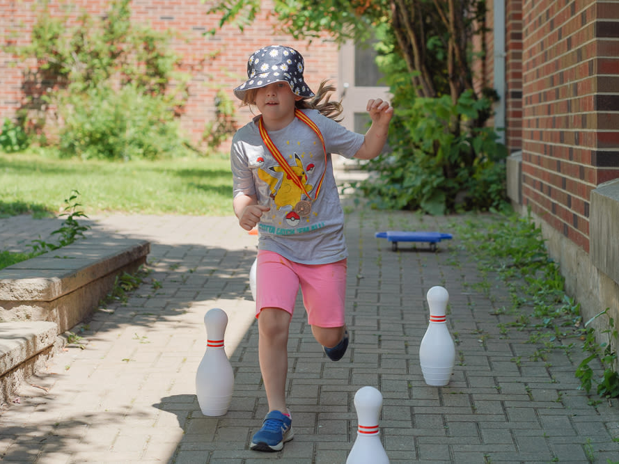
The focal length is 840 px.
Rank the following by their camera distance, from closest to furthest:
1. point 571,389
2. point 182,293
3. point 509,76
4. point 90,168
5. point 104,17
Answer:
point 571,389 < point 182,293 < point 509,76 < point 90,168 < point 104,17

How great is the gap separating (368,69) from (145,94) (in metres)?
5.04

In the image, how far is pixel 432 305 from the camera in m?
4.46

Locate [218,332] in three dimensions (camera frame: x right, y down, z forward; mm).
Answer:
(-430, 480, 4007)

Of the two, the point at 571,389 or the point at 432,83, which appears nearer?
the point at 571,389

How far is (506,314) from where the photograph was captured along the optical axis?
5.88 m

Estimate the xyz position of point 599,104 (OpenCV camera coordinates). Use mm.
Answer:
(1714, -752, 4982)

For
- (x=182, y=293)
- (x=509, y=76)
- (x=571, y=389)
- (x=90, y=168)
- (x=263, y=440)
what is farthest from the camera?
(x=90, y=168)

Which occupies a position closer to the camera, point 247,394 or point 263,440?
point 263,440

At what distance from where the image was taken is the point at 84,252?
6.14 m

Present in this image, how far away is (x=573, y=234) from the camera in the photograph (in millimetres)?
5755

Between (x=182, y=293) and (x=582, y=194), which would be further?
(x=182, y=293)

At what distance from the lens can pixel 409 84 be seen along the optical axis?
474 inches

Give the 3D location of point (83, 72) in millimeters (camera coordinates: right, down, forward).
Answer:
(-4989, -3541, 18626)

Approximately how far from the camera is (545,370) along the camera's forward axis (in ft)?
15.3

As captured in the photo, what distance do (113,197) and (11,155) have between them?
755 cm

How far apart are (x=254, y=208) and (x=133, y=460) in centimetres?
117

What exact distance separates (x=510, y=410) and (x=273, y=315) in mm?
1267

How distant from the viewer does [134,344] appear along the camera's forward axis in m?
5.25

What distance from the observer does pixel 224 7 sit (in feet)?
39.1

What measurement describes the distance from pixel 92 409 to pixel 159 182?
9.55 m

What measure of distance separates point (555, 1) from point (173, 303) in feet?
12.1

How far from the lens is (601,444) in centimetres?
364
